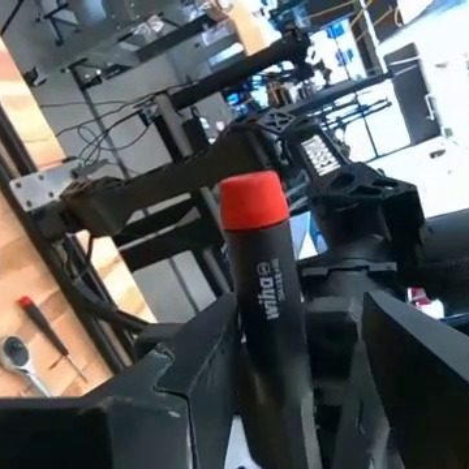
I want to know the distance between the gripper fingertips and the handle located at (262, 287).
0.02 meters
